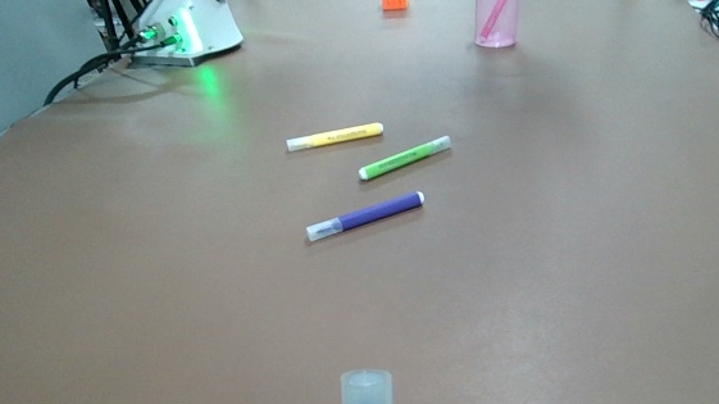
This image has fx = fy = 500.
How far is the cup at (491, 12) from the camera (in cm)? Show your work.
Physical size ≈ 7.5 cm
Endpoints: (476, 12), (518, 12)
Size in pixels = 518 - 476 = 42 px
Distance = focal length * physical size / size in pixels = 500 * 7.5 / 42 = 89.3 cm
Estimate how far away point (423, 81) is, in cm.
82.7
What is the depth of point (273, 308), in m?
0.44
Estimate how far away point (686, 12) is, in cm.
102.3
